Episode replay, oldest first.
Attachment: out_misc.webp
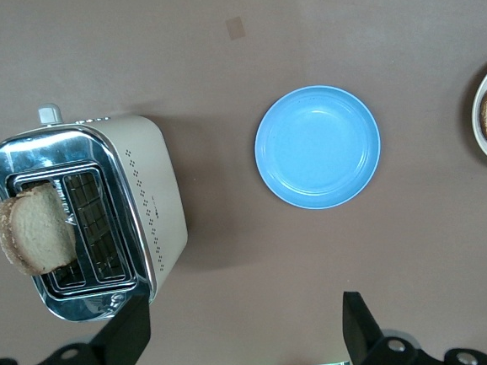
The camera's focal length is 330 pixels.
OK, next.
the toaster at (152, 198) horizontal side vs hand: Left
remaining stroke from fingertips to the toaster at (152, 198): 27.7 cm
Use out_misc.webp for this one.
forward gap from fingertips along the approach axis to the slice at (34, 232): 19.9 cm
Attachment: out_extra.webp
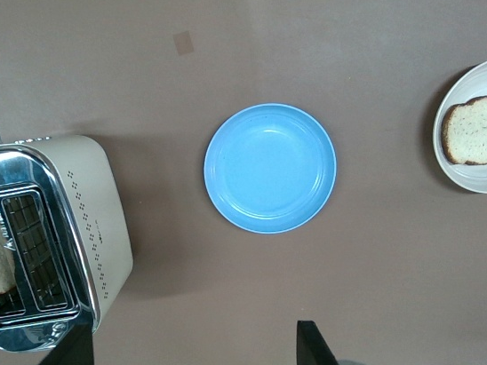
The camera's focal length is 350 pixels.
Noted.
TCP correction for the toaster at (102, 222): 14.5 cm left, then 0.4 cm up
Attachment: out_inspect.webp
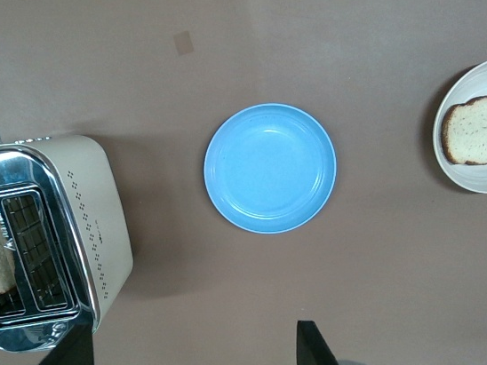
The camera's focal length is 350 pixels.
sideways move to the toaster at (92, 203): 15.2 cm left
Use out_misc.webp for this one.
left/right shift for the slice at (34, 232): 25.5 cm left
